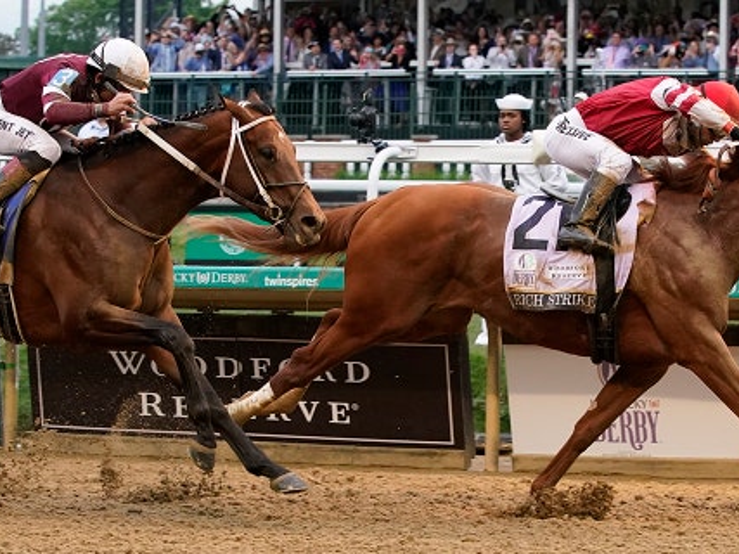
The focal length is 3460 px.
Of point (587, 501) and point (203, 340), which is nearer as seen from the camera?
point (587, 501)

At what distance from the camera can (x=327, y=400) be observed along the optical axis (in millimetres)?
20018

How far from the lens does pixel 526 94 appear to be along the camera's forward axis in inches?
1527

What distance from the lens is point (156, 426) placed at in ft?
67.9

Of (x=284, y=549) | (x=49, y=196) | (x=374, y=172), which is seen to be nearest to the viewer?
(x=284, y=549)

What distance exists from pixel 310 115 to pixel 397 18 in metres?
6.33

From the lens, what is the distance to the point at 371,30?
43681mm

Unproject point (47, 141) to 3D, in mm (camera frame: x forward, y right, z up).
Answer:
(16294, -1514, 639)

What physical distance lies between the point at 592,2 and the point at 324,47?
3.53 metres

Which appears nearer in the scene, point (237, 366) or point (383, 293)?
point (383, 293)

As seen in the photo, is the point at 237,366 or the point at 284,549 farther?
the point at 237,366

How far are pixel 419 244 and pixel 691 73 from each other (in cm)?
2077

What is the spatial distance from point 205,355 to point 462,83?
18891 mm

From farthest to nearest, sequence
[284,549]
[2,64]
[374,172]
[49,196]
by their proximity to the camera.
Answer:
[2,64] > [374,172] > [49,196] > [284,549]

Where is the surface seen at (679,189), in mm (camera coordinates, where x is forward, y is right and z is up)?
(16399, 1471, 415)

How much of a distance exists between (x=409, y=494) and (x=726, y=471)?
6.90ft

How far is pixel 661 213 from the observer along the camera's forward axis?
1622 cm

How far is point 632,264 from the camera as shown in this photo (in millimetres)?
15996

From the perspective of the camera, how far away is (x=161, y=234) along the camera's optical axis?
53.1ft

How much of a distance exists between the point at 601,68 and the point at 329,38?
5549 mm

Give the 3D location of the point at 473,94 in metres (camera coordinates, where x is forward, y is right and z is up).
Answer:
(38.86, 1.17, 2.05)

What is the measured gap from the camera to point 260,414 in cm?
1711

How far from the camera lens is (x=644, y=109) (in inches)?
643
